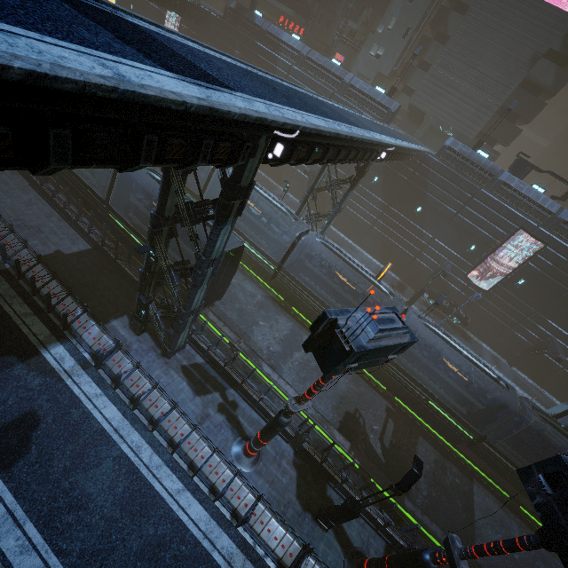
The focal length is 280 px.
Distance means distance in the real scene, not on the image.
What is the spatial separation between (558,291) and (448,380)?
62.8 ft

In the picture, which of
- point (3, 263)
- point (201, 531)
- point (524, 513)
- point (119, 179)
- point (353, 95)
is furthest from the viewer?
point (353, 95)

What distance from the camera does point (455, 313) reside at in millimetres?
29844

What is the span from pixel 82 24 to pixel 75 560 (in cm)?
1307

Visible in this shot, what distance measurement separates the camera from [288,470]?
507 inches

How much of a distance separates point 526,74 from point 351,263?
106 ft

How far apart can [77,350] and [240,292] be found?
10.9 meters

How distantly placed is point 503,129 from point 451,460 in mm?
38287

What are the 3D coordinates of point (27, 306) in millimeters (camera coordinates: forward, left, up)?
(12797, 11537, -1020)

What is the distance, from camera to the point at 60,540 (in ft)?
28.0

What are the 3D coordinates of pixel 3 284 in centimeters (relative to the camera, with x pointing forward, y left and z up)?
(1300, 1282, -2)

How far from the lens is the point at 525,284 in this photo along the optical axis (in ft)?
91.8

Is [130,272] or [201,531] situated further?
[130,272]

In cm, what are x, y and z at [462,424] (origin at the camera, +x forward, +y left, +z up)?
(1758, -1107, -871)

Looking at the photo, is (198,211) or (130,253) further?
(130,253)

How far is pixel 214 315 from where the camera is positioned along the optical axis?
58.1 ft

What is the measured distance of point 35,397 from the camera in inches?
419

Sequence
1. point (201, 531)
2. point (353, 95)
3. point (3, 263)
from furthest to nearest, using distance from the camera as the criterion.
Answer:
point (353, 95) → point (3, 263) → point (201, 531)

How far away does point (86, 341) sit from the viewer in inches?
494

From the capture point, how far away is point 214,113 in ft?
13.5

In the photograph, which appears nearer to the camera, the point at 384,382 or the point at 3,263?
the point at 3,263

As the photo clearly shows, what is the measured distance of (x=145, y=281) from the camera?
12734 millimetres

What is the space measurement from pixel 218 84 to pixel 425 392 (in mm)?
19546
